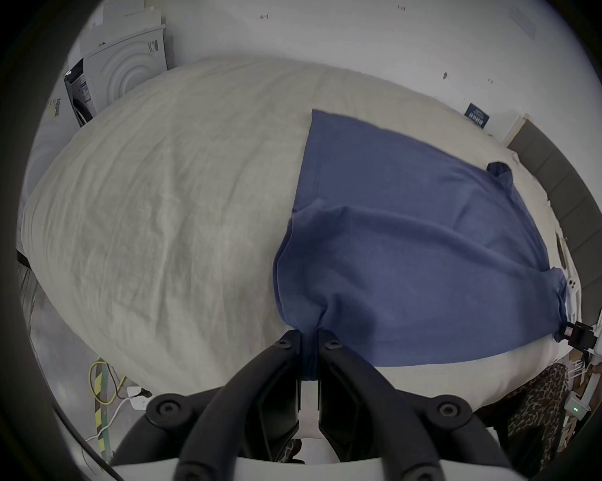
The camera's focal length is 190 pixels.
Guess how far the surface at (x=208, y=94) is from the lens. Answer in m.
About 0.30 metres.

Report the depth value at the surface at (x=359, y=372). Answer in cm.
Roughly 6 centimetres from the viewpoint.

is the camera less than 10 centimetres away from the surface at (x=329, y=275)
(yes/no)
no

